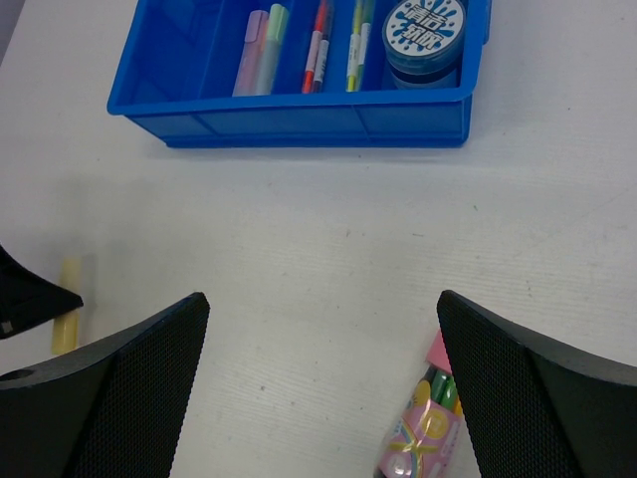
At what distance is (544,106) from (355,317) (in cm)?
24.1

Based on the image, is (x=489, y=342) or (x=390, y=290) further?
(x=390, y=290)

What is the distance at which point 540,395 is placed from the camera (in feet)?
0.256

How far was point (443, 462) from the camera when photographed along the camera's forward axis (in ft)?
0.850

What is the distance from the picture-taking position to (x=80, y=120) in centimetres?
52.8

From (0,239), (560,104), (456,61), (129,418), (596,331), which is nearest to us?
(129,418)

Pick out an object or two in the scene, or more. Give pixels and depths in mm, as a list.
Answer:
- tray (300, 123): 357 mm
- pink patterned tube (423, 438): 261 mm
- yellow marker (69, 319): 414 mm

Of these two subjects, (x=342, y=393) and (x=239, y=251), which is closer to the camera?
(x=342, y=393)

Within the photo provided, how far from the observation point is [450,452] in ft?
0.861

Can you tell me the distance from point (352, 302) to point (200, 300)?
21.5 cm

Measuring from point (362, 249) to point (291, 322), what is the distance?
9.3cm

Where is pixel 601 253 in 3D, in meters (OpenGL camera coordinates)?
(0.205, -0.006, -0.289)

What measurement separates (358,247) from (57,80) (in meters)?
0.534

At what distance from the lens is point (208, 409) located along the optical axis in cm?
36.4

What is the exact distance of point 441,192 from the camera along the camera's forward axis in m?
0.340

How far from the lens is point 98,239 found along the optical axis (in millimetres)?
463

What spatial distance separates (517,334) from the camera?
0.097m

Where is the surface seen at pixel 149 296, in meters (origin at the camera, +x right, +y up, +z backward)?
(-0.189, -0.055, -0.418)
